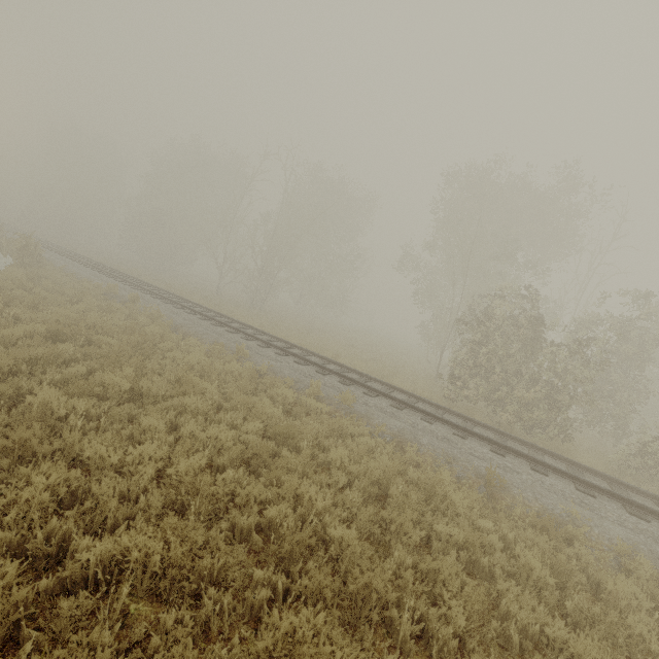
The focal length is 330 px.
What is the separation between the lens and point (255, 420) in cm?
722

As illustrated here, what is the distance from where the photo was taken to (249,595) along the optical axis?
3.44 m

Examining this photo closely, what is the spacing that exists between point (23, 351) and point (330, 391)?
24.5 ft

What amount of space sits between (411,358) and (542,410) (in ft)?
48.0

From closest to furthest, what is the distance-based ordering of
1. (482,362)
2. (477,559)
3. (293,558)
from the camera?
(293,558) → (477,559) → (482,362)

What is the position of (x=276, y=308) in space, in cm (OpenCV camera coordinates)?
(-545, -217, 3384)

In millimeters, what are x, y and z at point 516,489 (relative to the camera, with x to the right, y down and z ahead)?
(4241, 3633, 7477)

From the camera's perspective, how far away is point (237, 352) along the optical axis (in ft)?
38.1

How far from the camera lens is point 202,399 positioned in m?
7.73

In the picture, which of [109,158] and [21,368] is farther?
[109,158]

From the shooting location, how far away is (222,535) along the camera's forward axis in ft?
13.5

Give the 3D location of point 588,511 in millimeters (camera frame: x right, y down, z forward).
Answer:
(5775, 4053, 7348)

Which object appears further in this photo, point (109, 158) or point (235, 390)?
point (109, 158)

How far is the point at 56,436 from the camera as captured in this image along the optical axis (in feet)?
17.3

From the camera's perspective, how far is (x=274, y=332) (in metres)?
19.5

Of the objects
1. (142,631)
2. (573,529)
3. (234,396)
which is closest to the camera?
(142,631)

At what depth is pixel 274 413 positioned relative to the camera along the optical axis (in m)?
7.94

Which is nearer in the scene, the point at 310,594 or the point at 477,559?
the point at 310,594

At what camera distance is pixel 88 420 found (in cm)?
586

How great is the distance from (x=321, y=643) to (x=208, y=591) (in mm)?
1328
